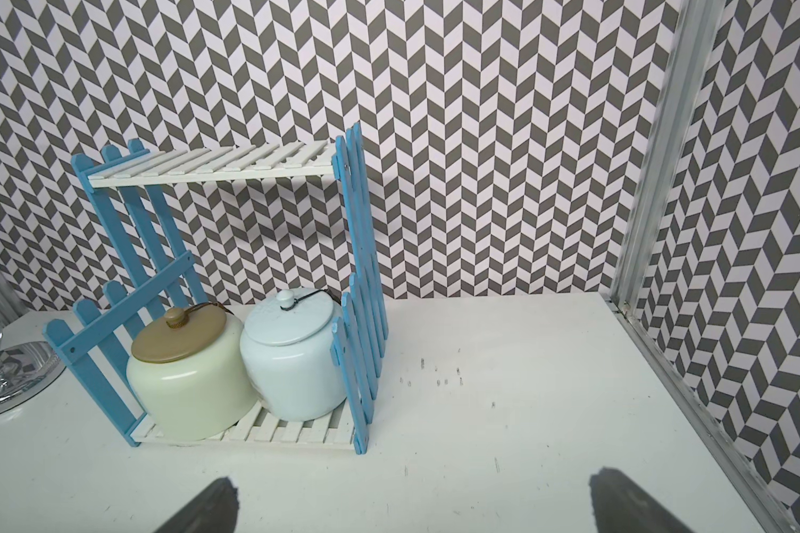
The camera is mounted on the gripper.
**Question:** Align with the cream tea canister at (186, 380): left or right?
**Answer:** I'd say left.

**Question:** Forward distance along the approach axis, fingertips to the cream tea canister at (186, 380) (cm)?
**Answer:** Approximately 23.3 cm.

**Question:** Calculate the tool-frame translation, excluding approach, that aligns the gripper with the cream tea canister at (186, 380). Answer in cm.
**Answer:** The gripper should go 22.6 cm left and 17.1 cm down.

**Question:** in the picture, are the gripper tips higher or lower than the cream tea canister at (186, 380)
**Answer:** The gripper tips are lower in the picture.

